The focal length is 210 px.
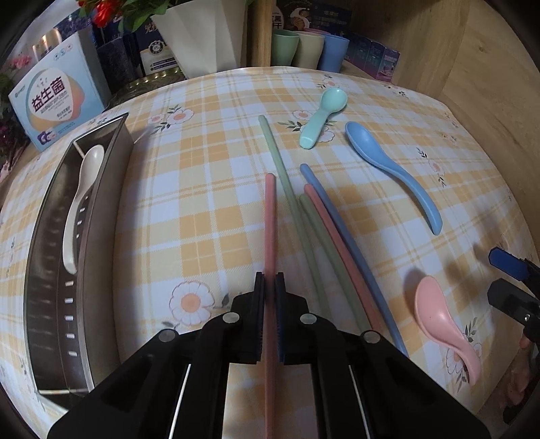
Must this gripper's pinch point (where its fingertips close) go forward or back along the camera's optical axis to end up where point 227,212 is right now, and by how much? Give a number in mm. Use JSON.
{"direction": "forward", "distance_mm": 27}

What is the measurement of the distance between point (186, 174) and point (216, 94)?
170 millimetres

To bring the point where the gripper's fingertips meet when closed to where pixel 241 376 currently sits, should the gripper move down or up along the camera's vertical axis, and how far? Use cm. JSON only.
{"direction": "down", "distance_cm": 5.7}

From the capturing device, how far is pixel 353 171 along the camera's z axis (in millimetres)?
187

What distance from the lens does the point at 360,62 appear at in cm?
44.7

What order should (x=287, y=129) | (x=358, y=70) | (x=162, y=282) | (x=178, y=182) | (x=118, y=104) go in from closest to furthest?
(x=162, y=282), (x=178, y=182), (x=287, y=129), (x=118, y=104), (x=358, y=70)

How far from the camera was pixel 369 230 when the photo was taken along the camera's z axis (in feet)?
0.51

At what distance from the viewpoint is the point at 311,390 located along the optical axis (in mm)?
96

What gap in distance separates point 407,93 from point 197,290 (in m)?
0.57

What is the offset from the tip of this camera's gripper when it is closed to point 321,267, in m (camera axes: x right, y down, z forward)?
(0.036, -0.005, 0.007)

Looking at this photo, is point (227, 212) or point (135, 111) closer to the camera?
point (227, 212)

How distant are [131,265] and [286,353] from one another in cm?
13.0

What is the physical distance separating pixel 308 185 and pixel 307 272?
0.07 m

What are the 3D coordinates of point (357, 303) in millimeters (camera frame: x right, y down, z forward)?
(59, 53, 124)

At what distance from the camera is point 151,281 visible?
127 mm

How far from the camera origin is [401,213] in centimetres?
16.4

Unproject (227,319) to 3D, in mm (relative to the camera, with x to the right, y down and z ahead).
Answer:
(-17, 39, 78)

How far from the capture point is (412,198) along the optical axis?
0.17 metres

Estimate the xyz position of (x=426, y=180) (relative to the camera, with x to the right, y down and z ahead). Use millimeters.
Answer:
(188, -52, 191)

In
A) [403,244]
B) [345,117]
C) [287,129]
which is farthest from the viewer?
[345,117]

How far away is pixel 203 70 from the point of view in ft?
0.94

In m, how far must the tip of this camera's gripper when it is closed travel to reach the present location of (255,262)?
0.01

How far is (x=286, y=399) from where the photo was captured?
9.3 cm

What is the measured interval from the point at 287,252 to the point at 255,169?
82 mm

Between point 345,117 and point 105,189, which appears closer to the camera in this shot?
point 105,189

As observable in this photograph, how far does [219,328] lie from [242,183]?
4.91 inches

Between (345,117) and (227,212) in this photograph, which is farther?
(345,117)
